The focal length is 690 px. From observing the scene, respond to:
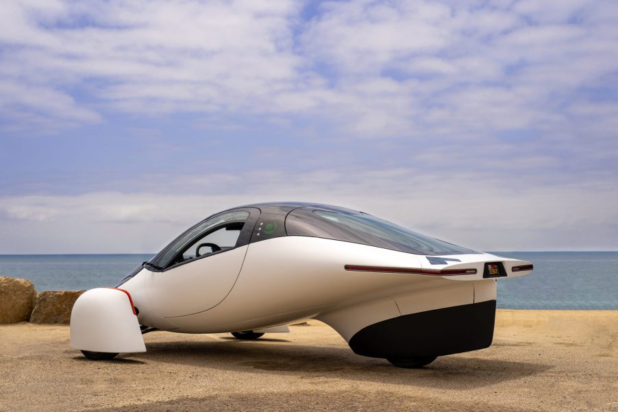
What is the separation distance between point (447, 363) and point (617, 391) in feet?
6.56

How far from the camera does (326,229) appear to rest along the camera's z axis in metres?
7.12

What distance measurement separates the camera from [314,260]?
688 cm

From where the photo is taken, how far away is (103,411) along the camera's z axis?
516 cm

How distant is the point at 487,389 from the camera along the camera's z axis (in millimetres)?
6148

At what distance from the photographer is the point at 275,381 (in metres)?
6.50

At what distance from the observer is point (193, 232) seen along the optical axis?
837 cm

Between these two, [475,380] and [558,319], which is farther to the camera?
[558,319]

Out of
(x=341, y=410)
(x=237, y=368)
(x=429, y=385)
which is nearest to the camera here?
(x=341, y=410)

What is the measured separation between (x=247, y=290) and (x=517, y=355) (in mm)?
3646

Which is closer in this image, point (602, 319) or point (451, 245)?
point (451, 245)

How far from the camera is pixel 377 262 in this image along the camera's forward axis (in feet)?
21.5

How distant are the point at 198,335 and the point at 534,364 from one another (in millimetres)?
5590

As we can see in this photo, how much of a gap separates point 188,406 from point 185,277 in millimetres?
2774

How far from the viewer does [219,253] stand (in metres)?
7.64

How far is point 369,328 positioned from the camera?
7.02 metres

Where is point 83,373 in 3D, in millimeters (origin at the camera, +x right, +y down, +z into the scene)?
(-2260, 1673, 6949)

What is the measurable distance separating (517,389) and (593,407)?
0.77 meters

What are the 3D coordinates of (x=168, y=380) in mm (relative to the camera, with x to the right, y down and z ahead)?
(-1325, 1652, 6566)

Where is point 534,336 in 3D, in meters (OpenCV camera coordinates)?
(3.51, 2.04, 10.81)

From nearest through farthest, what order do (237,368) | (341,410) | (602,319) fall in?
(341,410), (237,368), (602,319)

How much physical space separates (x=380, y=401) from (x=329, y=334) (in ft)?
20.4

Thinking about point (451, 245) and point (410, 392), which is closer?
point (410, 392)
